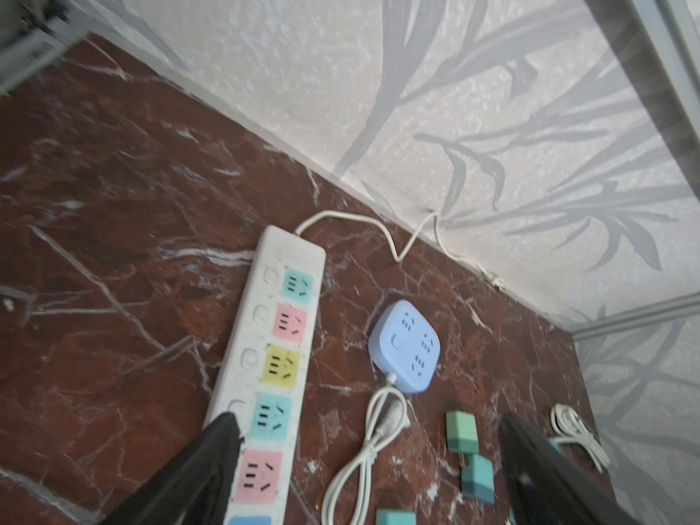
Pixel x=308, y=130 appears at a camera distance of 464 millimetres.
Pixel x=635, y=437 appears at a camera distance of 647 millimetres.
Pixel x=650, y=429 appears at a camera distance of 631 millimetres.
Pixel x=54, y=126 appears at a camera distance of 301 millimetres.
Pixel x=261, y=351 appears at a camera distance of 293 millimetres.
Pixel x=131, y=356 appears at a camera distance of 265 millimetres.
